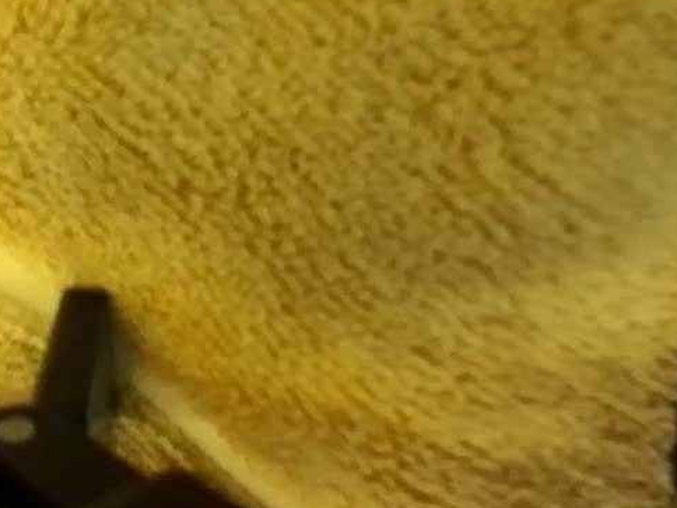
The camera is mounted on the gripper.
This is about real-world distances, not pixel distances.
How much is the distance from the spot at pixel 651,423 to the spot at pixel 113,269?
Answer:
About 0.081 m.
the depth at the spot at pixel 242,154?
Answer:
About 0.146 m.
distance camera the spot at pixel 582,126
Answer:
About 0.139 m.
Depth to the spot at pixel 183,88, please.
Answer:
About 0.144 m.
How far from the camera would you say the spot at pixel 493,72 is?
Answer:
About 0.137 m.
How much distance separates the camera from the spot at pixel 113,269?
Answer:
About 0.155 m.
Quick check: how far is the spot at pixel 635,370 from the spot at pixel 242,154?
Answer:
About 0.063 m.
